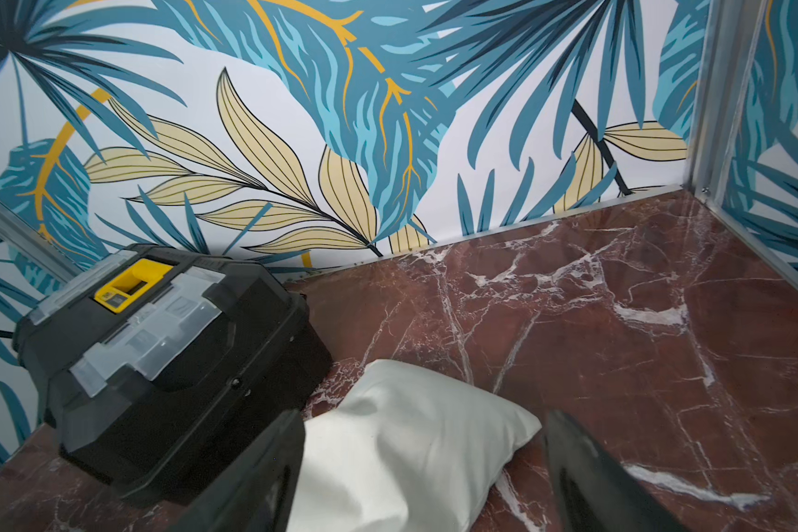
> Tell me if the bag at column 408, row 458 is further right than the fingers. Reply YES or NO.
NO.
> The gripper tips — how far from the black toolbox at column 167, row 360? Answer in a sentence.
The black toolbox at column 167, row 360 sits 28.7 centimeters from the gripper's fingertips.
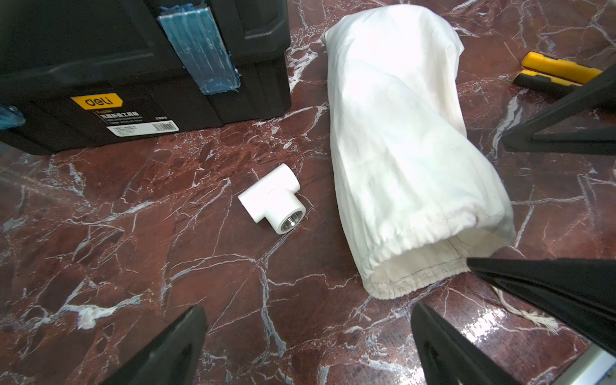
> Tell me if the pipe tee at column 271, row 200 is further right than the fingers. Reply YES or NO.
NO.
